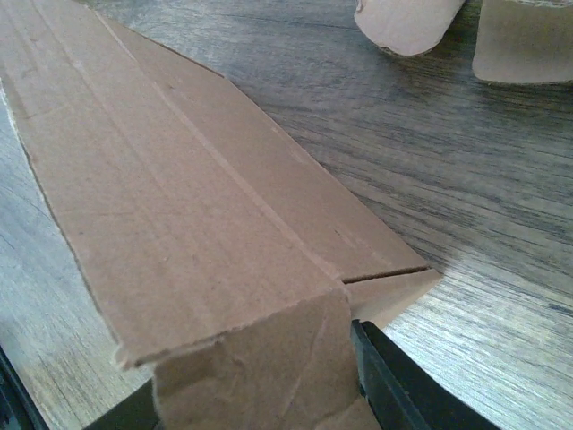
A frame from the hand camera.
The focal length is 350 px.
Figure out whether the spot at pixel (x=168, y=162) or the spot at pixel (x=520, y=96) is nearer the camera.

the spot at pixel (x=168, y=162)

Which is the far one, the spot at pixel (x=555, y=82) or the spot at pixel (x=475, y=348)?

the spot at pixel (x=475, y=348)

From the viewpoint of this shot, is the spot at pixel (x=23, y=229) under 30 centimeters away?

no

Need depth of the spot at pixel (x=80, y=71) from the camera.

around 10.5 centimeters

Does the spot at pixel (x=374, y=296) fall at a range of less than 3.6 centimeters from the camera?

no

